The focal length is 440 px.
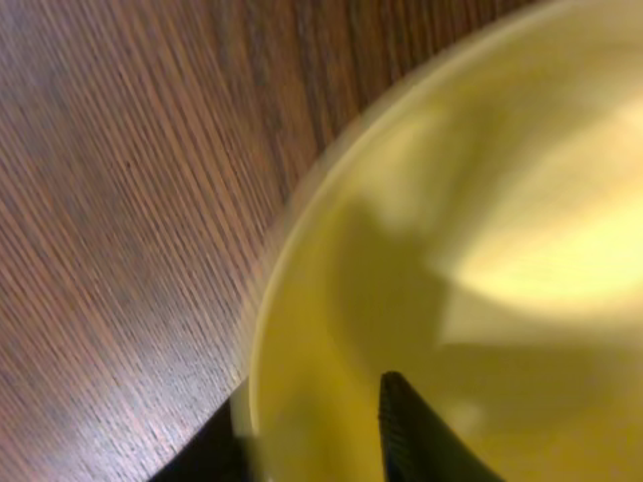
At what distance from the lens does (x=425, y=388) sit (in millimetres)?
119

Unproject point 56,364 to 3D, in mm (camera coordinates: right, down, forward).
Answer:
(-73, 34, 120)

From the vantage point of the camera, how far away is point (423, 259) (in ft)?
0.35

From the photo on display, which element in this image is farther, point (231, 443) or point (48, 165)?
point (48, 165)

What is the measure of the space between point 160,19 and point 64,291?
0.233ft

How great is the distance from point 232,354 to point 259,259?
30mm

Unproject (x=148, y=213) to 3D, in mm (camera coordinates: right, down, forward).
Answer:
(-42, -7, 105)

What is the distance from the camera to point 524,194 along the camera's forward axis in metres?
0.10

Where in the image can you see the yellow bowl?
[541, 241]

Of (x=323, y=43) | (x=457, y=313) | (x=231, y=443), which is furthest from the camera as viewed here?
(x=457, y=313)

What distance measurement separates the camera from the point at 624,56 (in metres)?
0.09

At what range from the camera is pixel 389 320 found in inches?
4.43

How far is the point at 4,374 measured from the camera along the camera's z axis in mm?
121

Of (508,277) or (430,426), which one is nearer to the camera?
(430,426)

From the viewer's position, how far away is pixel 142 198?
0.10 metres

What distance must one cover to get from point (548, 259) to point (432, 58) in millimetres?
57

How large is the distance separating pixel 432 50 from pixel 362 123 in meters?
0.02

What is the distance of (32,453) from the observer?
0.13 meters
